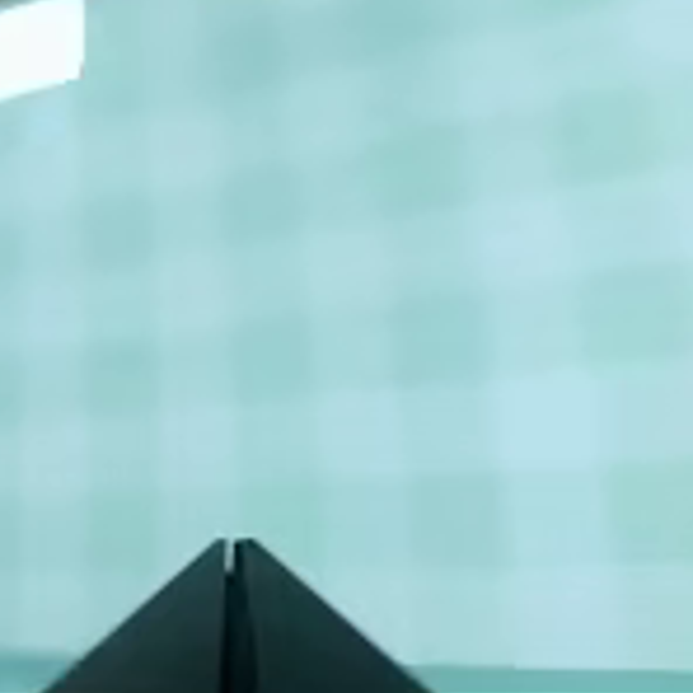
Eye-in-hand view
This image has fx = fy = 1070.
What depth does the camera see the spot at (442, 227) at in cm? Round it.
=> 49cm from the camera.
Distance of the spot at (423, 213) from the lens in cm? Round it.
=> 50cm or so.
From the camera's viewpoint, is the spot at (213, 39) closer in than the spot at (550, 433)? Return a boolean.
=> false
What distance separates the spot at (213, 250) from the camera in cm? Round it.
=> That's 53cm.
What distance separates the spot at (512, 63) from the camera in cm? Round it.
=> 50cm from the camera.
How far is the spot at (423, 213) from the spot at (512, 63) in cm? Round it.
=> They're about 8cm apart.
